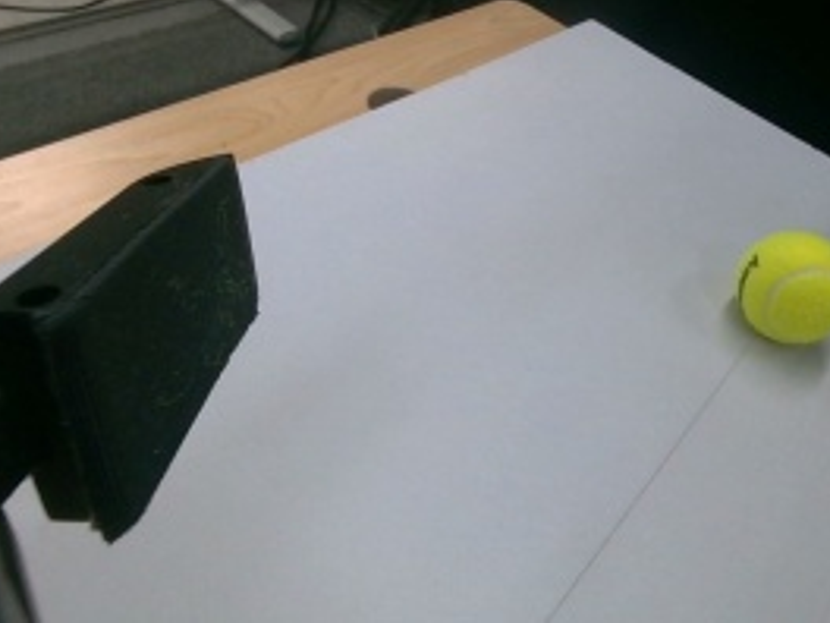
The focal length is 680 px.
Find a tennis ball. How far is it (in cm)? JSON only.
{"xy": [796, 287], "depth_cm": 37.9}
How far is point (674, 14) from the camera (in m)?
1.334
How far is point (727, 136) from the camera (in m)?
0.592
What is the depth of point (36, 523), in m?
0.250
